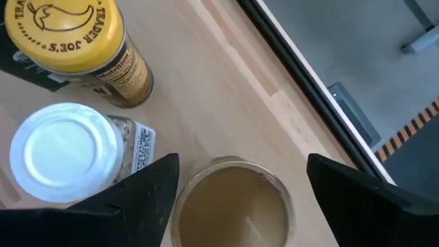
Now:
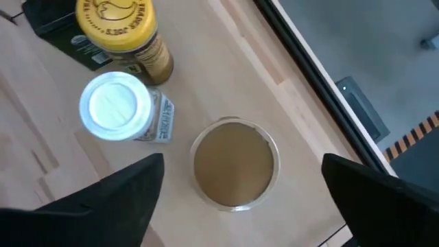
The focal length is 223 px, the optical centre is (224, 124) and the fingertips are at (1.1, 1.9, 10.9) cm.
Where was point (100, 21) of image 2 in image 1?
[40, 33]
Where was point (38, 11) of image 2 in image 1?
out of view
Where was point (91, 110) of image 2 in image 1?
[27, 158]
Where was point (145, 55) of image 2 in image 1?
[112, 75]
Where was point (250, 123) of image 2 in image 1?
[252, 165]
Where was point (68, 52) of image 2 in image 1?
[13, 72]
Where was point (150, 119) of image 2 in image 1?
[117, 165]
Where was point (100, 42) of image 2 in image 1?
[43, 61]
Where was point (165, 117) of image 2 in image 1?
[142, 151]
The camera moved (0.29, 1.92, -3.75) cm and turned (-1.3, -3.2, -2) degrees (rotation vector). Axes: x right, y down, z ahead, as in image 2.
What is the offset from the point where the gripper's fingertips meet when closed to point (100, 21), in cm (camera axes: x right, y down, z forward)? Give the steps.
Same point in image 1: (40, 33)
Lens distortion: small
Corrected for the turn = (40, 33) rotated by (1.3, 3.2, 2) degrees = (62, 25)
Parallax in x = 62 - 100 = -38 px
Pixels from centre = 62 - 224 = -162 px
Depth = (focal length * move right - pixels from centre * move ahead) / parallax = (223 * 0.29 - (-162) * (-3.75)) / (-38) = (64.67 - 607.5) / (-38) = -542.83 / (-38) = 14.3 cm
Right of the camera = (x - centre x) * depth / focal length = (100 - 224) * 14.3 / 223 = -8.0 cm
Down from the camera = (y - centre y) * depth / focal length = (21 - 124) * 14.3 / 223 = -6.6 cm
Offset = (right, down, depth) - fingertips = (-8.0, -6.6, 14.3) - (1.1, 1.9, 10.9) = (-9.1, -8.5, 3.4) cm
If I closed now, would that point be between the fingertips? no
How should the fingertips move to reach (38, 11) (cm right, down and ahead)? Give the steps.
Same point in image 1: out of view, so can't triangulate
Estimated depth: about 16.7 cm
Right of the camera: about -14.1 cm
Down from the camera: about -8.6 cm
Offset = (right, down, depth) - fingertips = (-14.1, -8.6, 16.7) - (1.1, 1.9, 10.9) = (-15.2, -10.5, 5.8) cm
If I closed now, would that point be between the fingertips? no
